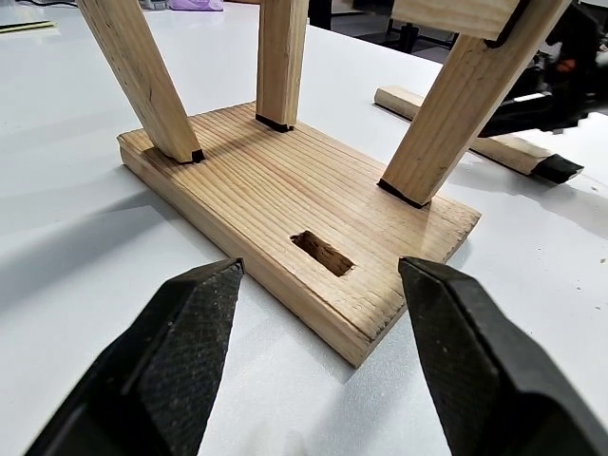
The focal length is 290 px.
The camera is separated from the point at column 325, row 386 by 13 cm.
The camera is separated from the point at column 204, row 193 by 18 cm.
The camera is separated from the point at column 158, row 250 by 18 cm.
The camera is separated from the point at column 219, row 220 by 17 cm.
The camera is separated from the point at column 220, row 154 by 22 cm.
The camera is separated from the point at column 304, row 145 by 25 cm.
